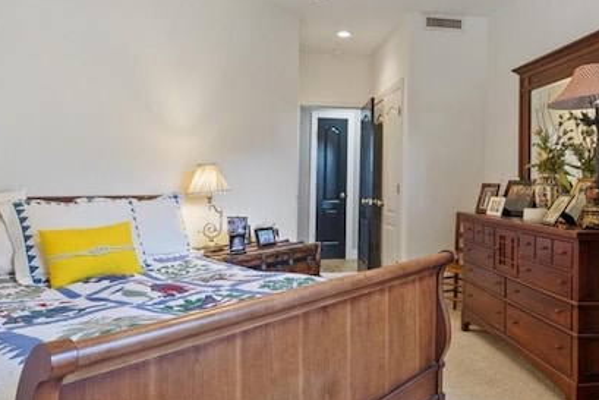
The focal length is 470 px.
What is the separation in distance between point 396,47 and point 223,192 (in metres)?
2.40

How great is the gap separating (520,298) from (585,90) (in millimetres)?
1292

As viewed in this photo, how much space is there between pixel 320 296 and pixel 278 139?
9.98ft

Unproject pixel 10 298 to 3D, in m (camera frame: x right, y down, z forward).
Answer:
(-1.19, 0.41, 2.09)

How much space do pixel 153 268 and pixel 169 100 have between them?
147cm

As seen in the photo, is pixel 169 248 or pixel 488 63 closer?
pixel 169 248

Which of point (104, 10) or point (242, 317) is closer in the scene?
point (242, 317)

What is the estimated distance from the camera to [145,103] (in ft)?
11.4

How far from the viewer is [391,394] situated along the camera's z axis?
184 centimetres

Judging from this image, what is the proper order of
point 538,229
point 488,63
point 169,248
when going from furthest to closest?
point 488,63 > point 169,248 > point 538,229

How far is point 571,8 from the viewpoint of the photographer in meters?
3.10

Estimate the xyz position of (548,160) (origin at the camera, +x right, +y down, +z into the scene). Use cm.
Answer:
(159, -25, 285)

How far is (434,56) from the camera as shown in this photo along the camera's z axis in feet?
14.4

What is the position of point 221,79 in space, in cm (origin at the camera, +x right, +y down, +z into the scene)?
(-63, -100, 398)

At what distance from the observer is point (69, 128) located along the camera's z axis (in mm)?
3104

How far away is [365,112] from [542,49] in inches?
117

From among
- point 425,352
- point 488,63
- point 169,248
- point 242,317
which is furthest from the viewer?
point 488,63

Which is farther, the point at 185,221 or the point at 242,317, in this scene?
the point at 185,221

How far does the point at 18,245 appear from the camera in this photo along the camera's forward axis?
2.45 meters

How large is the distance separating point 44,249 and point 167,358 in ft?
5.16

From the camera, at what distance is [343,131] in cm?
677

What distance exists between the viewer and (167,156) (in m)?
3.63

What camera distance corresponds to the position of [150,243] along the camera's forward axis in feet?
9.76
